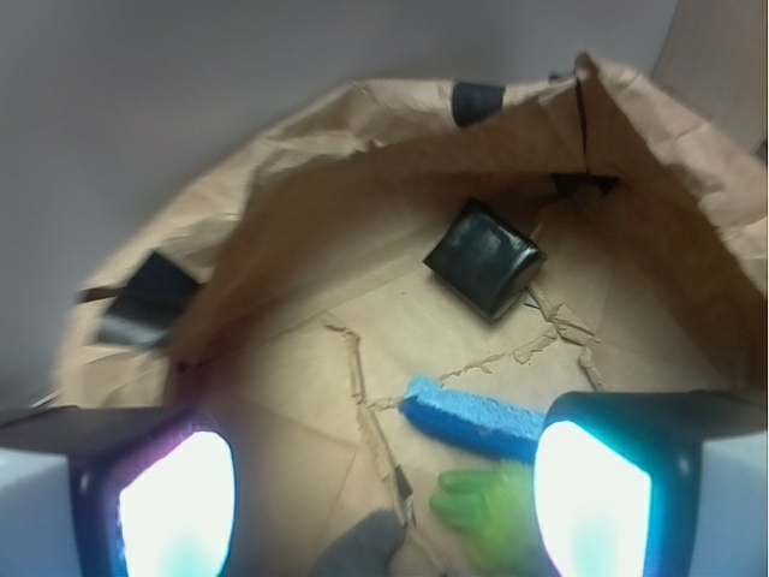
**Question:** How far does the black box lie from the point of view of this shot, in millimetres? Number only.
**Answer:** 194

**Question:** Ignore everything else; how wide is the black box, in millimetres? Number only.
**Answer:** 48

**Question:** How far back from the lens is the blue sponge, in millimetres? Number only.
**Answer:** 164

